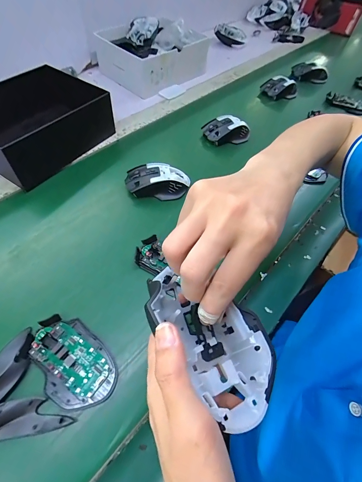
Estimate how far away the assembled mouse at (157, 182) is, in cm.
45.6
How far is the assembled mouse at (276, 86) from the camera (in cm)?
68.6
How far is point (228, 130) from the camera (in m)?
0.539
